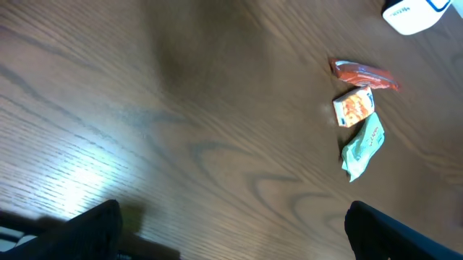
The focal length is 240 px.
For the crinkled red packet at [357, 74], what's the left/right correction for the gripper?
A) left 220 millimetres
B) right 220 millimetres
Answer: B)
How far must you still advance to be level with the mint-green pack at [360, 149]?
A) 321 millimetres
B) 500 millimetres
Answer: A)
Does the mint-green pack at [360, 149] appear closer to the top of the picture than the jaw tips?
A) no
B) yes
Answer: B)
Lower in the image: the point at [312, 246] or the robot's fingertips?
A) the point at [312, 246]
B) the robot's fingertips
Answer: A)
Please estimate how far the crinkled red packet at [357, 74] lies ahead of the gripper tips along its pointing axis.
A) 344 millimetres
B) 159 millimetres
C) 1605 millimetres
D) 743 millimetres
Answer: A)
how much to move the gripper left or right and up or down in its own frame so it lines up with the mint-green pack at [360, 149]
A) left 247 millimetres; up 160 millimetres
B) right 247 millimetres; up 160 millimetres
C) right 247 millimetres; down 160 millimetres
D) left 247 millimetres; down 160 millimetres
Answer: C)
